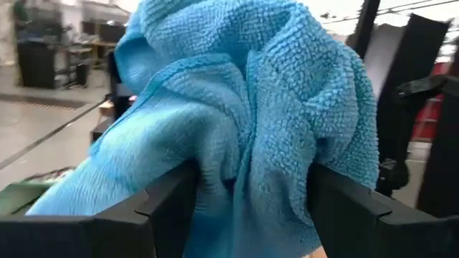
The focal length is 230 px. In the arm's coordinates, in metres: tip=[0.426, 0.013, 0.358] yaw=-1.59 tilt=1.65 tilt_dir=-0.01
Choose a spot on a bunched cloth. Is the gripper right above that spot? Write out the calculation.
Bunched cloth: pixel (250, 129)
Spot straight below the gripper: (252, 171)
Error right in the image ≈ -0.005 m
Error up in the image ≈ -0.010 m (measured parallel to the ground, though from here the point appears above the landing spot)
Image right, in the arm's axes = (cos(yaw), sin(yaw)) = (cos(-1.59), sin(-1.59)) = (-0.019, -1.000)
Image up, in the arm's axes = (-sin(yaw), cos(yaw)) = (1.000, -0.019)
Move = error right × image right + error up × image up = -0.005 × (-0.019, -1.000) + (-0.010) × (1.000, -0.019) = (-0.010, 0.005) m
Goal = tip + move = (0.426, 0.013) + (-0.010, 0.005) = (0.416, 0.018) m
Length of the move = √((-0.010)² + 0.005²) = 0.011 m
Lined up (within 0.02 m)? 0.011 < 0.02, so yes
